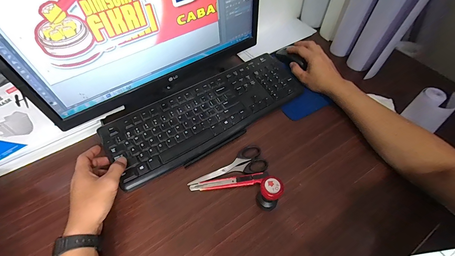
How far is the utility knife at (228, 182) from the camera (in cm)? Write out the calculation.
Edge pixels: (189, 187), (267, 175)
Actual size across the line of sight ≈ 14.5 cm
Size in pixels = sqrt((267 - 189)^2 + (187 - 175)^2) = 79 px
Focal length ≈ 220 px
Depth = focal length * actual size / size in pixels = 220 * 14.5 / 79 = 40.4 cm
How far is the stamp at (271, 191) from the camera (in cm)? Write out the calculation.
Edge pixels: (277, 178), (261, 207)
Actual size across the line of sight ≈ 5.6 cm
Size in pixels = sqrt((277 - 261)^2 + (207 - 178)^2) = 33 px
Depth = focal length * actual size / size in pixels = 220 * 5.6 / 33 = 37.3 cm
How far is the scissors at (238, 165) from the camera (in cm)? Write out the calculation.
Edge pixels: (187, 183), (267, 167)
Actual size across the line of sight ≈ 15.7 cm
Size in pixels = sqrt((267 - 187)^2 + (183 - 167)^2) = 82 px
Depth = focal length * actual size / size in pixels = 220 * 15.7 / 82 = 42.1 cm
